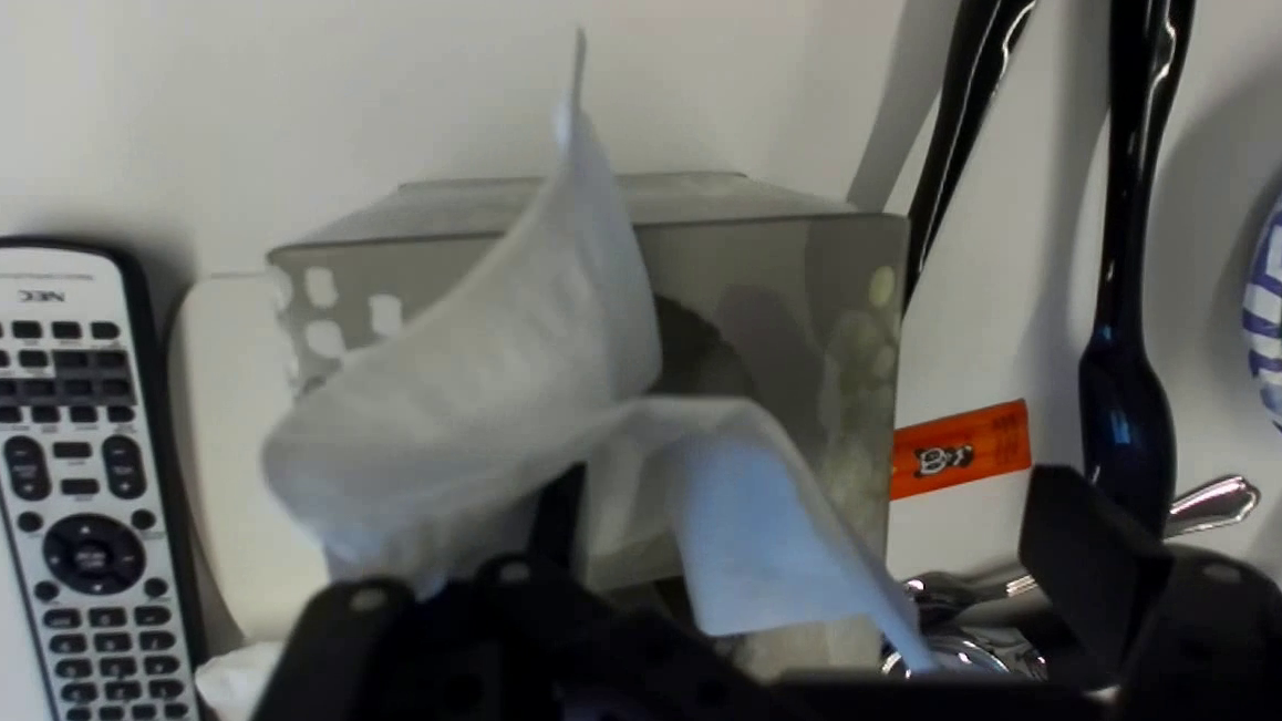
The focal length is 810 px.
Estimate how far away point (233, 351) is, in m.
0.264
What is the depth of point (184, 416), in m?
0.269
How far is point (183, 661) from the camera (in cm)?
28.1
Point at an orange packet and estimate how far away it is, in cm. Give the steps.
Location: (968, 446)
Edge pixels: (950, 416), (965, 482)
Size in the image = sqrt((965 - 950)**2 + (482 - 416)**2) = 68 px
True size ~ 2.8 cm
Depth = focal length * true size / size in the image = 810 * 2.8 / 68 = 33.4 cm
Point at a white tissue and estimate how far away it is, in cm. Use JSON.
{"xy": [411, 455], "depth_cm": 12.1}
